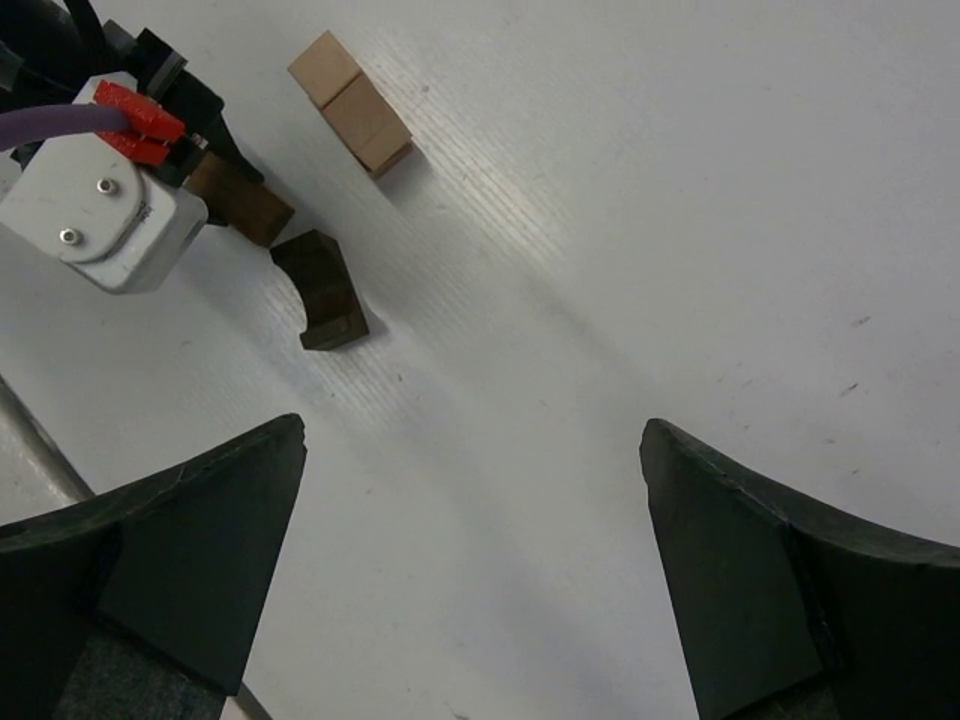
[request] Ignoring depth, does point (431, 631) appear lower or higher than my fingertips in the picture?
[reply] Point (431, 631) is lower in the picture.
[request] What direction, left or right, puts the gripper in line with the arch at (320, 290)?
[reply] To line up with the arch at (320, 290), the gripper must shift left.
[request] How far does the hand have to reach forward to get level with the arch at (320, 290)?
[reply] Along the gripper's pointing direction, the arch at (320, 290) lies ahead of the fingertips by 15.6 cm.
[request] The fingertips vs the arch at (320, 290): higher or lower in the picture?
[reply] In the picture, the fingertips appear lower than the arch at (320, 290).
